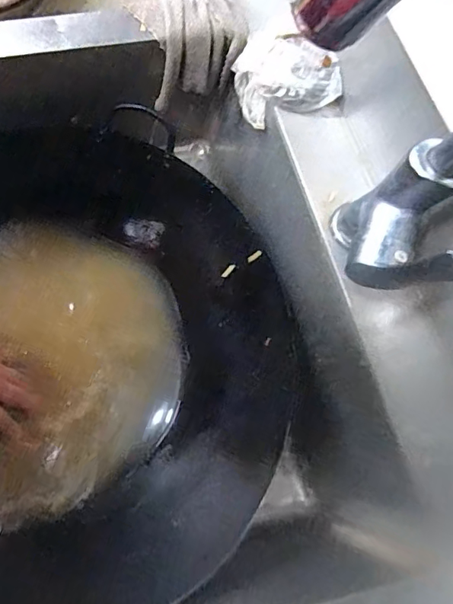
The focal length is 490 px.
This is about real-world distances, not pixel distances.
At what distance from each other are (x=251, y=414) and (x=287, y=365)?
0.064m

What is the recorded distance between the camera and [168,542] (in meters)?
0.509

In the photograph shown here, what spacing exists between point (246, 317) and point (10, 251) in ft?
1.002

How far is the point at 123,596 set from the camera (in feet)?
1.517

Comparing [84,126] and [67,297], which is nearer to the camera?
[84,126]

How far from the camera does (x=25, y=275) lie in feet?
1.974

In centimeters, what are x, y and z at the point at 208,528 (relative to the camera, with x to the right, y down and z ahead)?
(-2.5, 20.2, 51.2)

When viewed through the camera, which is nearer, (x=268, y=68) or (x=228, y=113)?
(x=268, y=68)

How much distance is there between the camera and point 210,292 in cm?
61.7

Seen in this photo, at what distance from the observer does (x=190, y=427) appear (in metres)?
0.593

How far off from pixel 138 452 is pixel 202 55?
452 mm

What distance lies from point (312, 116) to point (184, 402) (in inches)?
13.88

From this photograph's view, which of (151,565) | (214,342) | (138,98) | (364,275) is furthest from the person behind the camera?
(214,342)

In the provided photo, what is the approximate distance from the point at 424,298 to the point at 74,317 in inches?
15.27

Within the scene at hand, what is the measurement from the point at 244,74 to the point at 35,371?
0.429 m

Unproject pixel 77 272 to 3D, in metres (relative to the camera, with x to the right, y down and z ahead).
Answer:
(-0.195, -0.040, 0.616)

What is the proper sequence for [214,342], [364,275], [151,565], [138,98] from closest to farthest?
[364,275] → [151,565] → [138,98] → [214,342]

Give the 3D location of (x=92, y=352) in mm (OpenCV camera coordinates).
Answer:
(-170, 59, 615)

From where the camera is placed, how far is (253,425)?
568mm

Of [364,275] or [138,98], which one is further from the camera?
[138,98]

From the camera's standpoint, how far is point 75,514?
0.544 metres

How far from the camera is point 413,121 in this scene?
1.492ft

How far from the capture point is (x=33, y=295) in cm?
60.5
